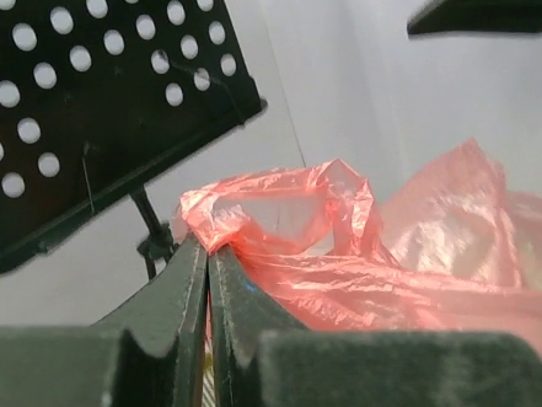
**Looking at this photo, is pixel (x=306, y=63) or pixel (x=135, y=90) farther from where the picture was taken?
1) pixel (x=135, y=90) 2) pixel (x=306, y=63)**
2) pixel (x=306, y=63)

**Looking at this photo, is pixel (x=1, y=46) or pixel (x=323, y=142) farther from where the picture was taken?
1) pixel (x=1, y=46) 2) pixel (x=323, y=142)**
2) pixel (x=323, y=142)

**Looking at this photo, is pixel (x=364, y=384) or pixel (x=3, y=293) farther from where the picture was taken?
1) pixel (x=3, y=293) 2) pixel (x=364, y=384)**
1) pixel (x=3, y=293)

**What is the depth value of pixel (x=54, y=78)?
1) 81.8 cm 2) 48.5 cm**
2) 48.5 cm

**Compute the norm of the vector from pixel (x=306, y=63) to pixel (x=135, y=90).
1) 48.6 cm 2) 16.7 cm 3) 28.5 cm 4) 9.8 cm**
1) 48.6 cm

